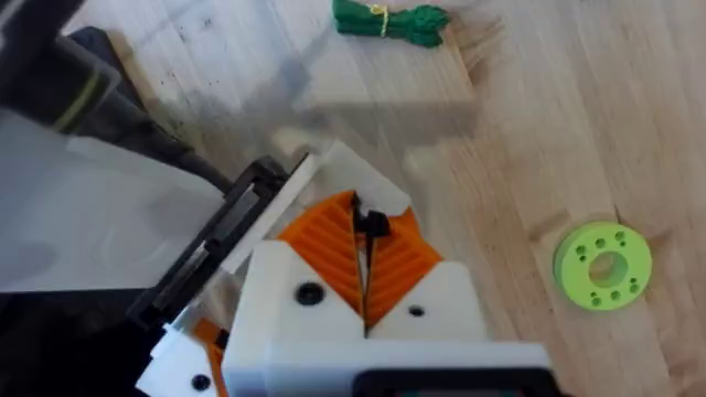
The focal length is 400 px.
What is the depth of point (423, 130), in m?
0.383
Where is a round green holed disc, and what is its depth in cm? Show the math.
Location: (601, 255)
Edge pixels: (554, 266), (651, 266)
Size in the image = 651 - 554 = 97 px
Real size ~ 9.1 cm
Distance from the camera = focal length * real size / size in the image = 400 * 9.1 / 97 = 37.5 cm
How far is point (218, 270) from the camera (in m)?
0.200
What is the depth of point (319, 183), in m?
0.206
